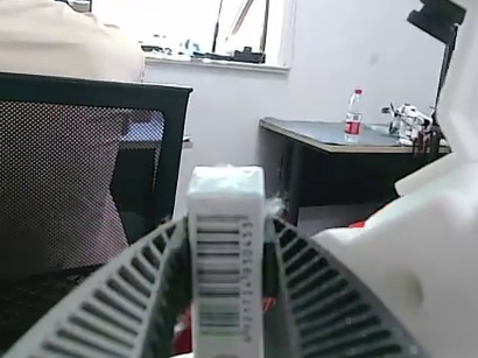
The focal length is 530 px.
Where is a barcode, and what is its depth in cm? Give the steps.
Location: (227, 301)
Edges: (220, 216), (220, 334)
Span in the image = 334 − 216 = 118 px
Physical span ≈ 2.8 cm
Depth = focal length × physical span / span in the image = 530 × 2.8 / 118 = 12.6 cm
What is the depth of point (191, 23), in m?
2.52
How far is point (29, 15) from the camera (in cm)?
76.2
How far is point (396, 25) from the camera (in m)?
2.88
